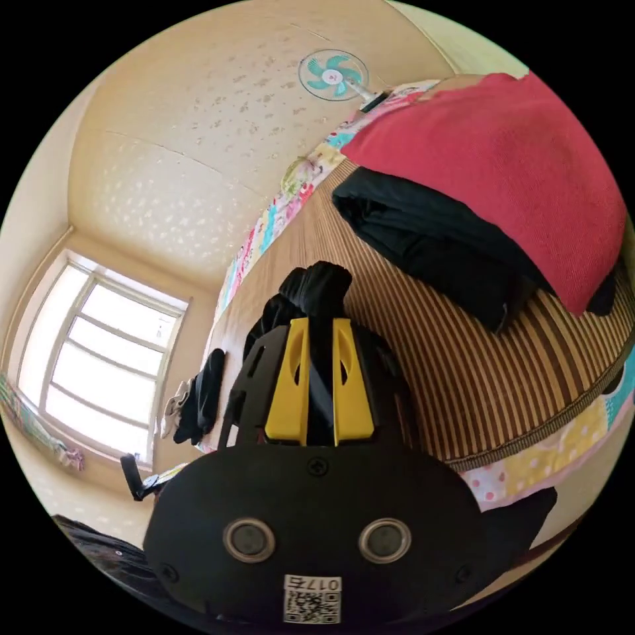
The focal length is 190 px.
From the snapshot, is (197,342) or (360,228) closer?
(360,228)

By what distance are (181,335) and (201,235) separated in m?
1.00

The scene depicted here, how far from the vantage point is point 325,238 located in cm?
41.1

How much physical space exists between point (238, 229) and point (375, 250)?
1.58 metres

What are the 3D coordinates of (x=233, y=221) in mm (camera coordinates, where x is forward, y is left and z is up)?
(1365, 748, 872)

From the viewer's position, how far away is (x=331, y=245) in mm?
381

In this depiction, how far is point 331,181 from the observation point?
20.59 inches

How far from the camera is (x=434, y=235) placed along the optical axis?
179 millimetres

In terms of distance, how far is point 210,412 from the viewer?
0.60 m

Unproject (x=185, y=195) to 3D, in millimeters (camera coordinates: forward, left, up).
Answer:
(1084, 1121, 1063)

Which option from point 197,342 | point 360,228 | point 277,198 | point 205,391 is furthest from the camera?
point 197,342

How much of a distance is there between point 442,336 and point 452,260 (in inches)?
3.13

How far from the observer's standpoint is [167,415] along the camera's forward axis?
63.0 centimetres

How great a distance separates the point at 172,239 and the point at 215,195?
70.9 cm

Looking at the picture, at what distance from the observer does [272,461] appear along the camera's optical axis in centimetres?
4.5

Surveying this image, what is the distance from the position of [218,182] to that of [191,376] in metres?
1.71

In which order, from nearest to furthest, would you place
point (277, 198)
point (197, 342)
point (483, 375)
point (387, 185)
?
1. point (483, 375)
2. point (387, 185)
3. point (277, 198)
4. point (197, 342)

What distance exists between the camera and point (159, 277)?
5.245 feet

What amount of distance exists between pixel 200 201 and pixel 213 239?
1.273ft

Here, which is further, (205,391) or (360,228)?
(205,391)

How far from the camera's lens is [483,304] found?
12.9cm

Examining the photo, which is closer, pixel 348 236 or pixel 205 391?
pixel 348 236

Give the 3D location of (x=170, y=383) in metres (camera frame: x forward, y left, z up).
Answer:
(1.341, 1.381, -0.564)
